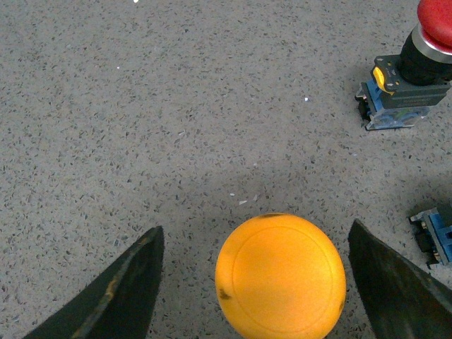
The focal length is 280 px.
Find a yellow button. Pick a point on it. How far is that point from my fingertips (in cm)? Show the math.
Where the fingertips would meet: pixel (250, 233), depth ≈ 10.2 cm
Yellow button: pixel (280, 275), depth ≈ 7.8 cm
Forward = object depth − fingertip depth = 7.8 − 10.2 = -2.4 cm
Right of the fingertips ≈ 0.6 cm
Down from the fingertips ≈ 0.7 cm
Distance = √(forward² + right² + down²) = √((-2.4)² + 0.6² + 0.7²) = 2.6 cm
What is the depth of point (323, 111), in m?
0.189
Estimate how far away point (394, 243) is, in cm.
15.4
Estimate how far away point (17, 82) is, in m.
0.206
